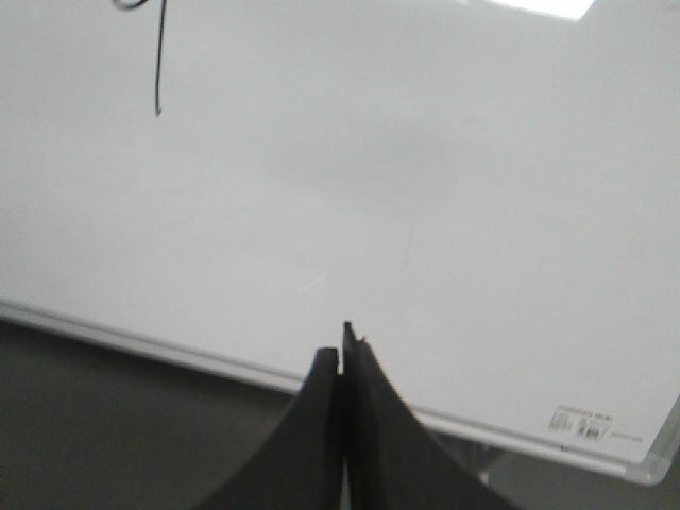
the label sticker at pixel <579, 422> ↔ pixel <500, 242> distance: 0.183m.
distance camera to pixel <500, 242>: 0.395m.
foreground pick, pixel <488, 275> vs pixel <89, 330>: Pixel <488, 275>.
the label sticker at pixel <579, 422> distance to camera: 0.450m.
